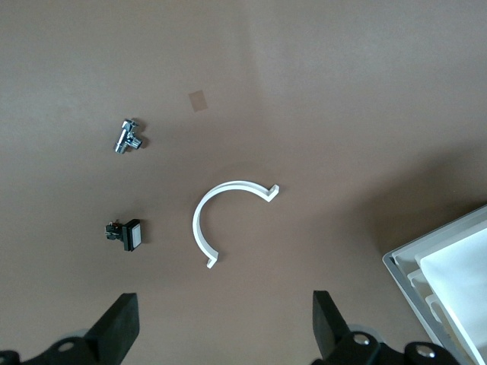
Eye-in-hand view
fingertip move to the white curved strip:
1.5 cm to the right, 3.1 cm up and 33.7 cm forward
